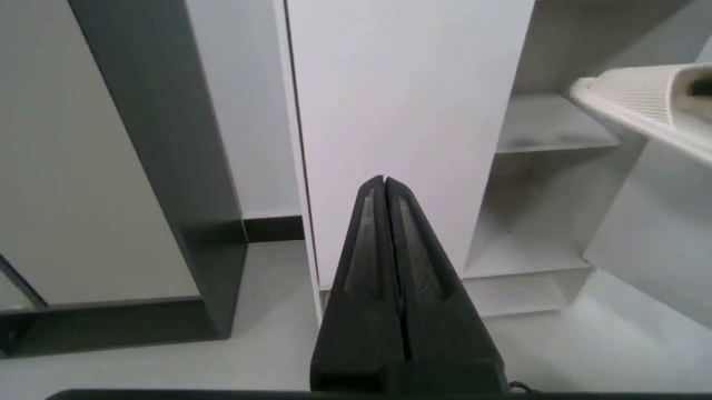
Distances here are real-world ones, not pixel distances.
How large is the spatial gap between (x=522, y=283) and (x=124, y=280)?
27.83 inches

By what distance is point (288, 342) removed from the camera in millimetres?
672

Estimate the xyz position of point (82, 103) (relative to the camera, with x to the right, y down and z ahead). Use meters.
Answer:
(-0.285, -0.107, 0.381)

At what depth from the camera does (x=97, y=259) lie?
518 mm

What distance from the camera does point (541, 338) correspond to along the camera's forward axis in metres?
0.676

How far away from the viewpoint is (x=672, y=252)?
0.500 metres

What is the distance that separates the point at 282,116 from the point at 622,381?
2.516 ft

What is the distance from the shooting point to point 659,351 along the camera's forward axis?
0.660 meters

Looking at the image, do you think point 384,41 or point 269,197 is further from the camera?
point 269,197

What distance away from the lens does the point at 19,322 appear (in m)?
0.651

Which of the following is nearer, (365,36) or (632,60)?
(365,36)

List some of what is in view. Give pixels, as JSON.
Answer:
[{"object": "white slippers", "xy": [651, 95]}]

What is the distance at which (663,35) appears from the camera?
0.481 metres

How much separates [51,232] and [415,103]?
0.500 metres

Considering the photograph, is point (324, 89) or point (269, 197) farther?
point (269, 197)

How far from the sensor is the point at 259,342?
26.50 inches

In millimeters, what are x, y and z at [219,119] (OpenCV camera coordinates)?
(-256, -164, 694)

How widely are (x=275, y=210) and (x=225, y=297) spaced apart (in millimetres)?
234
